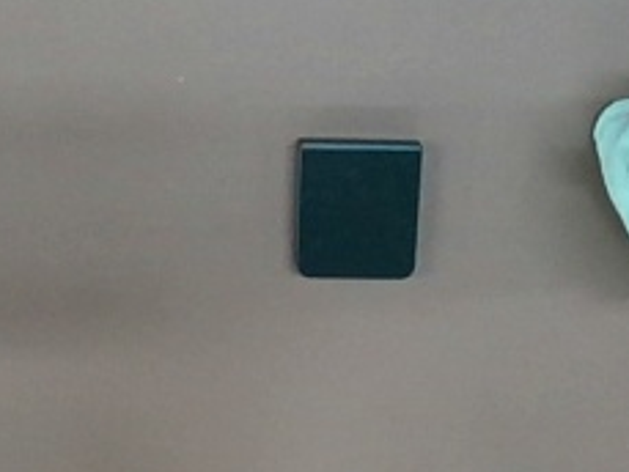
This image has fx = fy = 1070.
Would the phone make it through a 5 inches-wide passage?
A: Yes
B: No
A
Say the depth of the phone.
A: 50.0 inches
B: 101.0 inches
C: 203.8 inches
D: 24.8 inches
D
